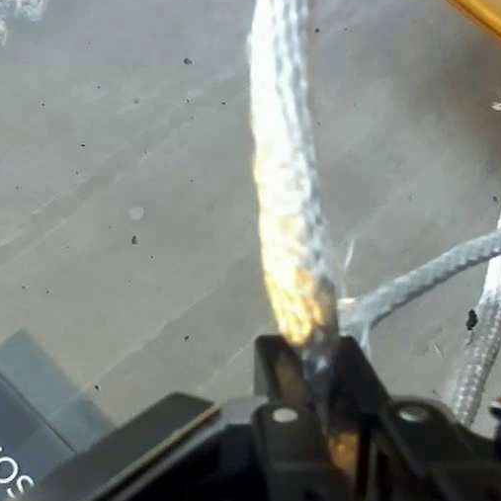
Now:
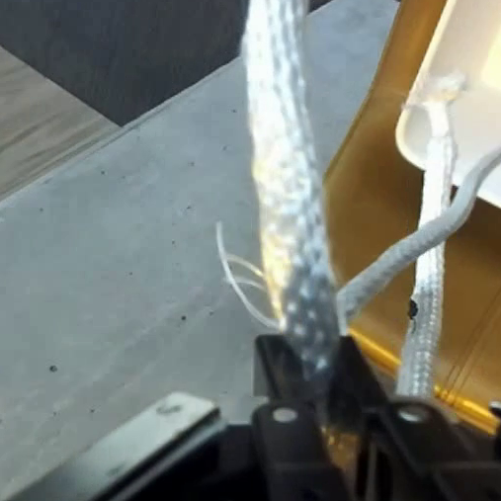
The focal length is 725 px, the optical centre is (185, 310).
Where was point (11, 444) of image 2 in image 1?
[146, 122]
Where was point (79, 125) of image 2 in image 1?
out of view
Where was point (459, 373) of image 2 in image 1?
out of view
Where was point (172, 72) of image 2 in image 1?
out of view
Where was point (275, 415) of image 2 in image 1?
on the gripper
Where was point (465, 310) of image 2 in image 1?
out of view
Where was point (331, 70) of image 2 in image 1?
out of view
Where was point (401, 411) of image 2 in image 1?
on the gripper
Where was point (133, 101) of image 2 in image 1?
out of view
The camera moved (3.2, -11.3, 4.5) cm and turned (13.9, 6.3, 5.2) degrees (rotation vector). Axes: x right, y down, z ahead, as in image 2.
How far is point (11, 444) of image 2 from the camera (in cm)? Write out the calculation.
Same point in image 1: (146, 122)
Lens distortion: small
Corrected for the turn = (146, 122) rotated by (-13.9, -6.3, -5.2) degrees = (59, 308)
Disparity in y = 308 - 444 = -136 px
Pixels from centre = 308 - 310 = -2 px
Depth = (focal length · move down - pixels from centre · move ahead) / disparity = (725 · (-11.3) - (-2) · 4.5) / (-136) = (-8192.5 - (-9)) / (-136) = -8183.5 / (-136) = 60.2 cm
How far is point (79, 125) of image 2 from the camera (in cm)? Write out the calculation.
Same point in image 1: out of view, so can't triangulate
Depth by eye ≈ 194.4 cm
